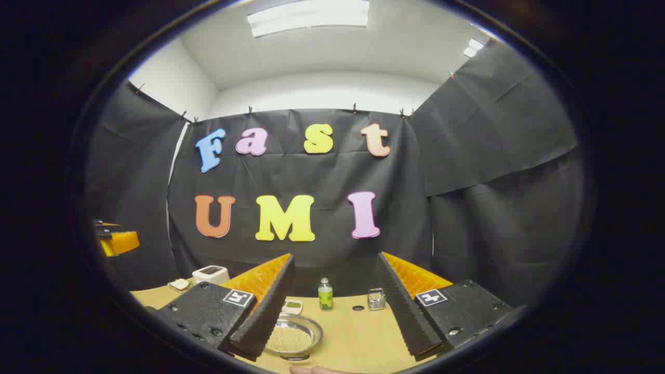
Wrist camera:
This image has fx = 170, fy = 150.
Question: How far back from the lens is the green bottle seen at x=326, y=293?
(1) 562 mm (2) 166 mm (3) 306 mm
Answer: 1

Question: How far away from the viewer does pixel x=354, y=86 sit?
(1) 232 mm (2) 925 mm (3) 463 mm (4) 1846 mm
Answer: 4

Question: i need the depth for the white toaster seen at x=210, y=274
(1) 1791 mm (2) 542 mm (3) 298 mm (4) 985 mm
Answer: 2

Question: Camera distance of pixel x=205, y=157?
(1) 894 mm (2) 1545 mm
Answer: 1

